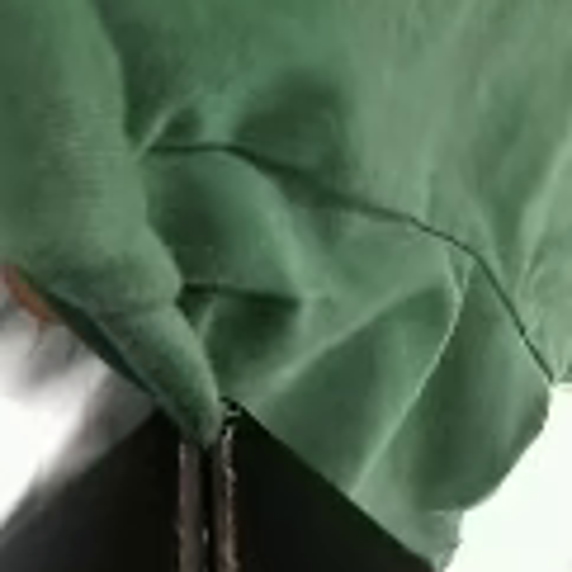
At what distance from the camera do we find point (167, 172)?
0.554 feet

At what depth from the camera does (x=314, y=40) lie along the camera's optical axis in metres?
0.183

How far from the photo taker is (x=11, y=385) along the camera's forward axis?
0.166 m

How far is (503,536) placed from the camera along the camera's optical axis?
373 mm

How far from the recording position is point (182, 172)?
0.171m

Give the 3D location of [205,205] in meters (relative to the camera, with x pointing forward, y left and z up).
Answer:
(0.174, 0.012, 0.012)

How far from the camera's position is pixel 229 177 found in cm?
17.6

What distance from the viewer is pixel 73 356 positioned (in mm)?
174

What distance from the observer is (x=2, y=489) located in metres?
0.176

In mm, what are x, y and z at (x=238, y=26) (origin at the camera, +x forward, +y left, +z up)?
(168, 7, 39)

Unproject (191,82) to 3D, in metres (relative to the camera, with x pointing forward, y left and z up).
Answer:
(0.163, 0.014, 0.029)

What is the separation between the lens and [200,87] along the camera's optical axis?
16.5 centimetres

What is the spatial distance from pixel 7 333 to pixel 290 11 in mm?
66
